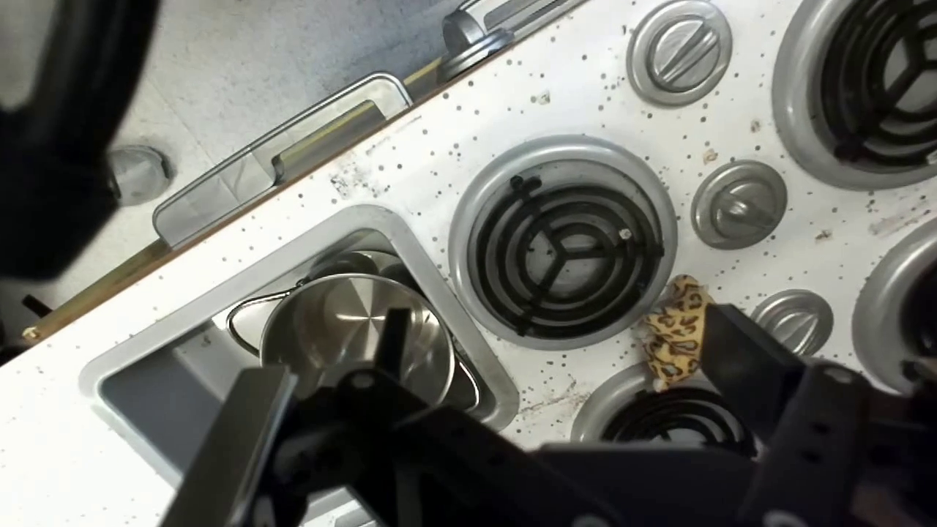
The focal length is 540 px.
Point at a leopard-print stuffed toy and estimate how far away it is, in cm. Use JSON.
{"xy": [675, 323], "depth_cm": 30.7}
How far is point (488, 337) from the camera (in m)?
0.35
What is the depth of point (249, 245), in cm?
32.8
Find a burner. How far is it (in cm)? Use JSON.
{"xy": [880, 64], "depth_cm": 27.8}
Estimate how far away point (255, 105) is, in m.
0.86
